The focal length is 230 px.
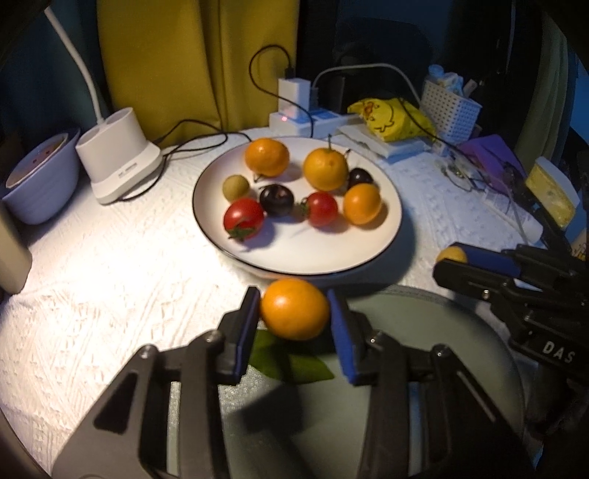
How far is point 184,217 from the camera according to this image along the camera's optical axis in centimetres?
19.0

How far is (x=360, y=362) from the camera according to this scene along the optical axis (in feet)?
0.227

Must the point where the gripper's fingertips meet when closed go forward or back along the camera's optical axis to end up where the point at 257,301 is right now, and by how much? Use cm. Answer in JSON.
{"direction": "back", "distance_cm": 1.9}

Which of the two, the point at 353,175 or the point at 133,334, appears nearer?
the point at 133,334

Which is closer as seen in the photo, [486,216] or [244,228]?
[244,228]

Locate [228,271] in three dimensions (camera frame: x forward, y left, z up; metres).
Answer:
(0.159, 0.047, -0.024)

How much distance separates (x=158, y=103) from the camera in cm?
22.5

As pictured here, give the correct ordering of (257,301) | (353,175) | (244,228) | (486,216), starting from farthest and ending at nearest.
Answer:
(486,216) → (353,175) → (244,228) → (257,301)

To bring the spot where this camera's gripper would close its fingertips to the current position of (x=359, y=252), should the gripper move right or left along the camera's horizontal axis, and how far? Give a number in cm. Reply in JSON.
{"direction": "right", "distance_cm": 5.0}

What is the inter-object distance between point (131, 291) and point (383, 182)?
0.240 meters

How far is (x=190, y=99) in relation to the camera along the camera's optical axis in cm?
24.4

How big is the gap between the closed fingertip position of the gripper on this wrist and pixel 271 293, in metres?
0.022

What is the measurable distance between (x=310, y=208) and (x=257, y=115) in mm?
226

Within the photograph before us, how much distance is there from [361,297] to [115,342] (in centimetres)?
18.0

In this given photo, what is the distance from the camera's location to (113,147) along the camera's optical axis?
0.632 feet

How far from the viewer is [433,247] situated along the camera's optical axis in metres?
0.186

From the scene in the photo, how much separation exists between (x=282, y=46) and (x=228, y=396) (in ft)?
1.200

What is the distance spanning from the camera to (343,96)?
11.25 inches

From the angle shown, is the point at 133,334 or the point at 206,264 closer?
the point at 133,334

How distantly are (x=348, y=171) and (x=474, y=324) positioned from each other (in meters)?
0.179

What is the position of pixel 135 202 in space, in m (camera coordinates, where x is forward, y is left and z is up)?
(0.199, 0.170, 0.039)

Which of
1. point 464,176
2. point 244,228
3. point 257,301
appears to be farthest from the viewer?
point 464,176

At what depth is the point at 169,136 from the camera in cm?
27.2

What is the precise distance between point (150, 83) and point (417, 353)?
1.177 ft

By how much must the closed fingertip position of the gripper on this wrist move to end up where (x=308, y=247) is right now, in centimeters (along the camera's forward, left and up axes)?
(4.1, -1.2, 2.8)

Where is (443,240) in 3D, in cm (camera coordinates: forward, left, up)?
(19.2, -15.2, -0.1)

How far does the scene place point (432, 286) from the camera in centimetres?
16.0
